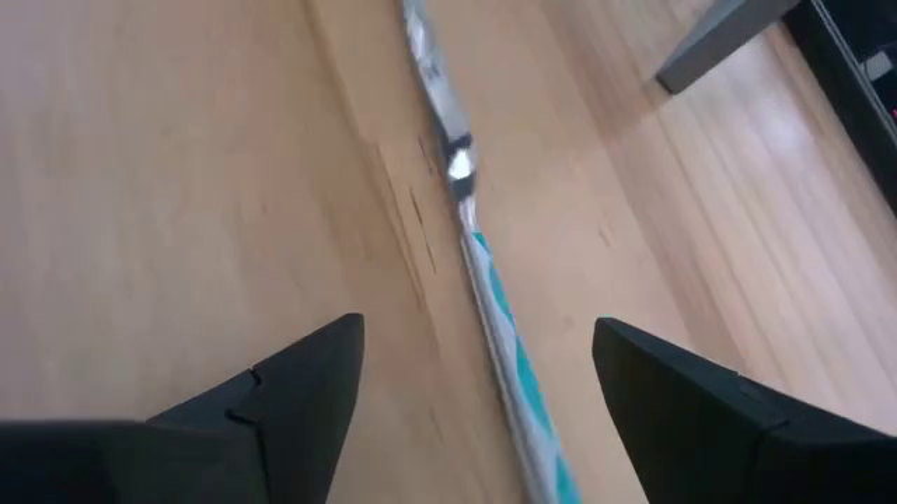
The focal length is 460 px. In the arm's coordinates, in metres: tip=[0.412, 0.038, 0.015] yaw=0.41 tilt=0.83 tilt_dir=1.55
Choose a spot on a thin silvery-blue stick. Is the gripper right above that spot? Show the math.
Thin silvery-blue stick: pixel (452, 147)
Spot straight below the gripper: (438, 351)
Offset right in the image ≈ 0.004 m
Offset up in the image ≈ 0.072 m
Image right, in the arm's axes = (cos(yaw), sin(yaw)) = (cos(0.41), sin(0.41)) = (0.917, 0.399)
Image up, in the arm's axes = (-sin(yaw), cos(yaw)) = (-0.399, 0.917)
Move = offset right * image right + offset up * image up = 0.004 * (0.917, 0.399) + 0.072 * (-0.399, 0.917) = (-0.025, 0.068) m
New position = tip + move = (0.412, 0.038) + (-0.025, 0.068) = (0.387, 0.106) m
Length of the move = sqrt((-0.025)^2 + 0.068^2) = 0.072 m
Lined up (within 0.02 m)? 0.072 >= 0.02, so no
